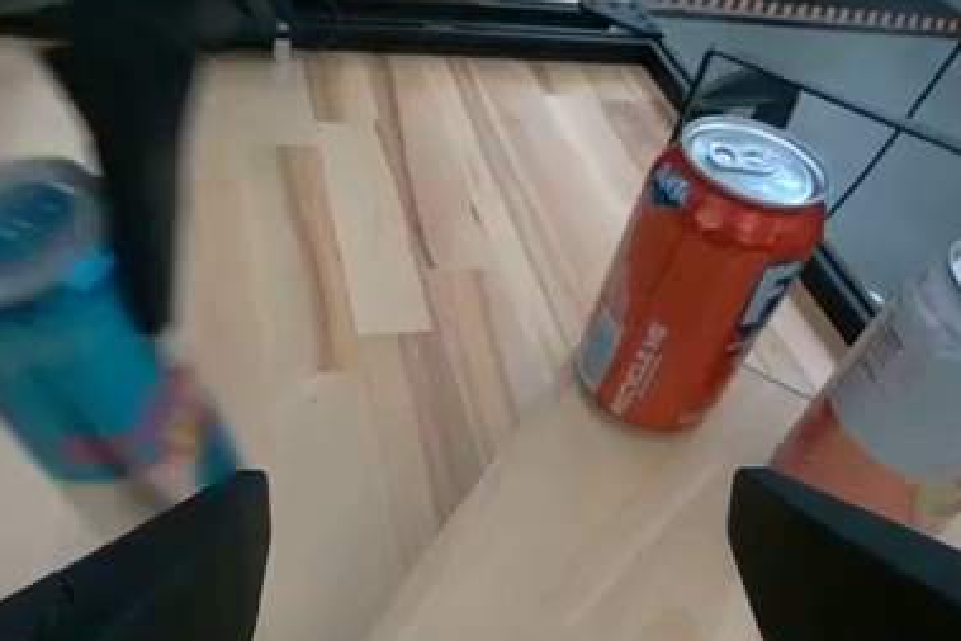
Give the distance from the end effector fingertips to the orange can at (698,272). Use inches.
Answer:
8.2 in
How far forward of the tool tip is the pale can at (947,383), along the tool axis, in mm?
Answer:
142 mm
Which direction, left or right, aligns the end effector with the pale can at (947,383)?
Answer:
right
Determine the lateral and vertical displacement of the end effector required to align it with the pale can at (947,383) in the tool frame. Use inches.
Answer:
5.9 in right and 1.6 in down
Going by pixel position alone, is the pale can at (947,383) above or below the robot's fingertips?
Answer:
above
